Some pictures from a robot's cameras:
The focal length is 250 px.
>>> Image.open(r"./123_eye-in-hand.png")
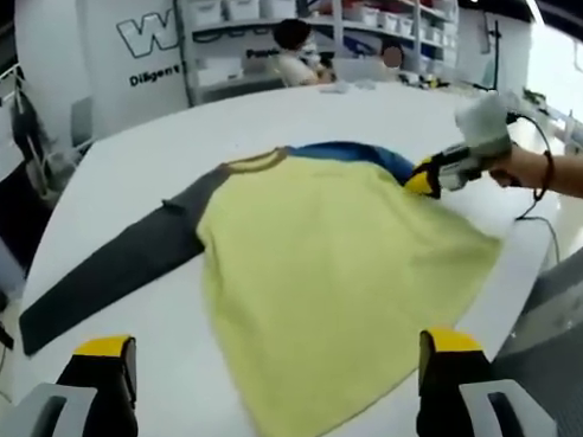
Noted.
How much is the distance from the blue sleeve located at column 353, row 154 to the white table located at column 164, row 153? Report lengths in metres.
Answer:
0.449 metres
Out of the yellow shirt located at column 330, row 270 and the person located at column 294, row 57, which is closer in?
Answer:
the yellow shirt
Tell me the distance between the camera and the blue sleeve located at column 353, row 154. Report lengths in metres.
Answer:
0.462 metres
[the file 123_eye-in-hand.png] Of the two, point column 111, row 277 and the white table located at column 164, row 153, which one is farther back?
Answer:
the white table located at column 164, row 153
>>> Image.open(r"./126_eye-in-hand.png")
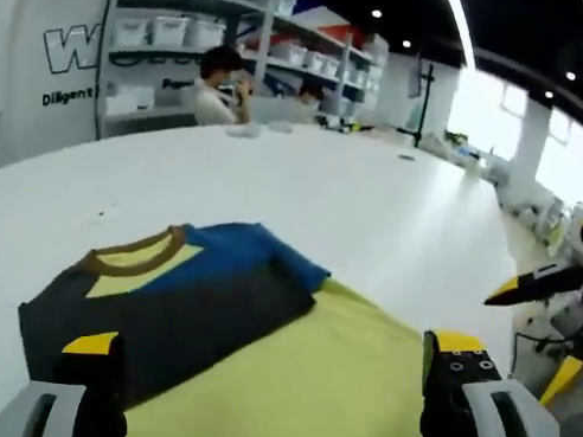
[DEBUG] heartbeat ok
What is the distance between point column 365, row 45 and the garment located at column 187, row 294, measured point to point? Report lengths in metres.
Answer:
5.464 metres
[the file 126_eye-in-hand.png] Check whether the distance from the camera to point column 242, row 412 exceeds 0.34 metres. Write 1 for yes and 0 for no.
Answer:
0
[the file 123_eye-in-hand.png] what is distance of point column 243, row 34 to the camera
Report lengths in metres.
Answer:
2.154 metres
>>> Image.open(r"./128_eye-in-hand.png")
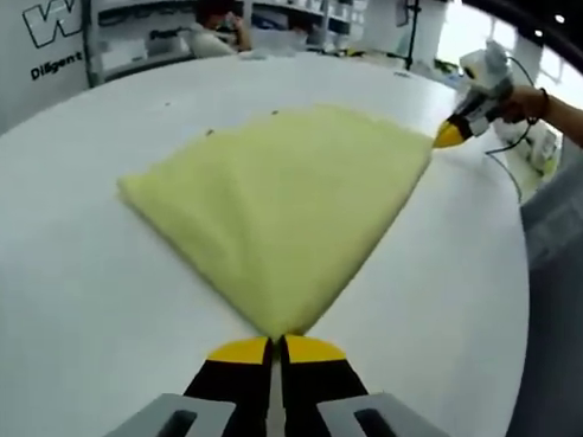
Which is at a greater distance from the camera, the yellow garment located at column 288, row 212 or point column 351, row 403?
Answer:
the yellow garment located at column 288, row 212
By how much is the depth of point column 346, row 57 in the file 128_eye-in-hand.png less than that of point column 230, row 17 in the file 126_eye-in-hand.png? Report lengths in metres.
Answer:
0.761 metres
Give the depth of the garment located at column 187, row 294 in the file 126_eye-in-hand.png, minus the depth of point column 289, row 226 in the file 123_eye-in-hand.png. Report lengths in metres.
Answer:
-0.087 metres
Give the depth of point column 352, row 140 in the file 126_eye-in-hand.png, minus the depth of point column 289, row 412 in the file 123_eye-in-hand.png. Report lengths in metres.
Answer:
1.122 metres
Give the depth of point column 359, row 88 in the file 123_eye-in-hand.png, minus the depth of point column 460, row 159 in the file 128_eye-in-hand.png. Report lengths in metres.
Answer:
0.767 metres
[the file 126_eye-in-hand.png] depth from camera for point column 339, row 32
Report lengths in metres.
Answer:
3.543 metres
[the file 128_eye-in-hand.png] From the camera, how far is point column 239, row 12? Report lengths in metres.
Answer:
2.082 metres
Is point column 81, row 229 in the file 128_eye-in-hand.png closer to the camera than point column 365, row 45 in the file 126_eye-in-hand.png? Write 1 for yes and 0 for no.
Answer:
1
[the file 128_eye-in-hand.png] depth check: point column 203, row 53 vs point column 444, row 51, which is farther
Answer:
point column 444, row 51
